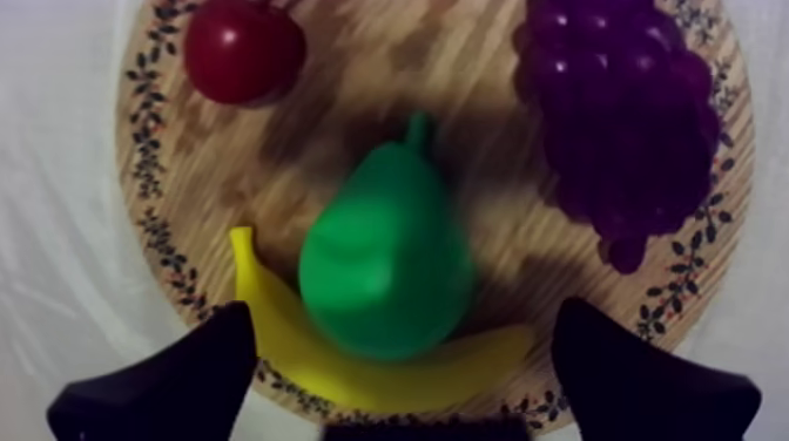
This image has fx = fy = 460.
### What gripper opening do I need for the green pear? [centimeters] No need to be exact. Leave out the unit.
6

